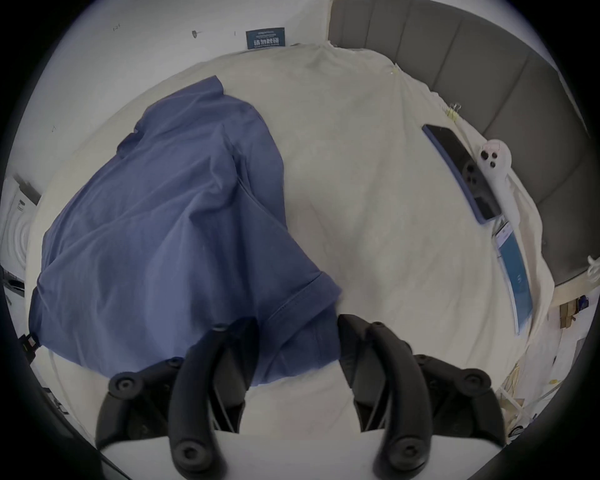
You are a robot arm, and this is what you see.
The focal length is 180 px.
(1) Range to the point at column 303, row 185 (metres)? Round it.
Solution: It's about 0.14 metres away.
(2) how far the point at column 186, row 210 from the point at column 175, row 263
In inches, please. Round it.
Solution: 2 inches
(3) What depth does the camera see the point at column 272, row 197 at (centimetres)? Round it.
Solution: 18 centimetres, roughly.
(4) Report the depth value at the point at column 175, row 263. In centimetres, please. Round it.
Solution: 16 centimetres, roughly.
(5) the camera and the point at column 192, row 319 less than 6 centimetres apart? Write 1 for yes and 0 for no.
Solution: 0
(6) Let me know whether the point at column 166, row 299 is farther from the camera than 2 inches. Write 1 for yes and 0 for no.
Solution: 1
